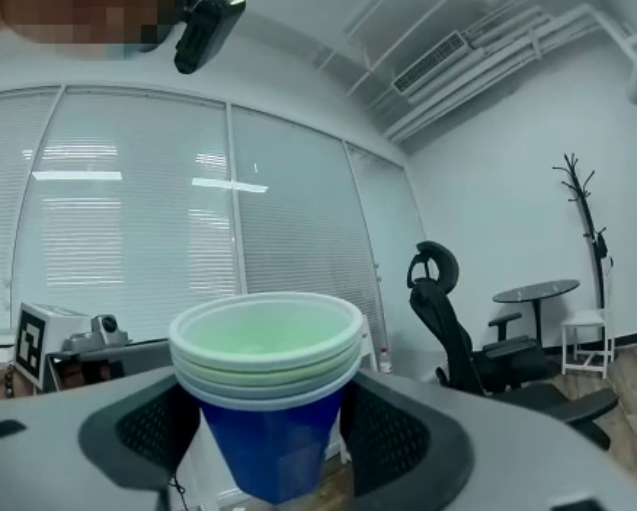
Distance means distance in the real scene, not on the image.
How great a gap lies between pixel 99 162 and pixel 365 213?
6.129 ft

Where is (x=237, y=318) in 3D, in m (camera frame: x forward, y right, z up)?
(0.088, -0.034, -0.027)

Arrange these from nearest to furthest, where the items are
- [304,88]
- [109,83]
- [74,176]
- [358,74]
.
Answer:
[74,176] < [109,83] < [304,88] < [358,74]

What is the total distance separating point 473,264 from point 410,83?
196.7 cm

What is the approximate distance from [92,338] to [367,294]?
1.625 metres

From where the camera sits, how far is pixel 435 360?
7.033 ft

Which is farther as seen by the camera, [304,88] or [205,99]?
[304,88]

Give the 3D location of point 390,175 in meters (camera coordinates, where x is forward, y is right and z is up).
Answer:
(2.396, 0.820, 0.882)

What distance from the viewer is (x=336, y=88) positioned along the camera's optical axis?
2.251 meters

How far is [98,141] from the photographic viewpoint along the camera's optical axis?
2.278 ft

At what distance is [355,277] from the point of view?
1.590 m

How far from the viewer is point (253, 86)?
56.95 inches

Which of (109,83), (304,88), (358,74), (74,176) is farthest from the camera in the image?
(358,74)

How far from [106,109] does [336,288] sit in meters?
1.800

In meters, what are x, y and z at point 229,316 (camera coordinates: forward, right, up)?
(0.085, -0.037, -0.026)

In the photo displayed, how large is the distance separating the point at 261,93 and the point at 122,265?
5.240 ft

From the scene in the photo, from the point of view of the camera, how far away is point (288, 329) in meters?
0.094

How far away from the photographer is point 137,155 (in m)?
0.829

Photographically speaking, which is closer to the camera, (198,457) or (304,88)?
(198,457)

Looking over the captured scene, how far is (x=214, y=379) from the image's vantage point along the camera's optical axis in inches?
1.95

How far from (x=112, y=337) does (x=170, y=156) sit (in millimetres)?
1175

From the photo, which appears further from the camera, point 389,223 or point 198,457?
point 389,223

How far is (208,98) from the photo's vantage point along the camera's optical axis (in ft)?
3.777
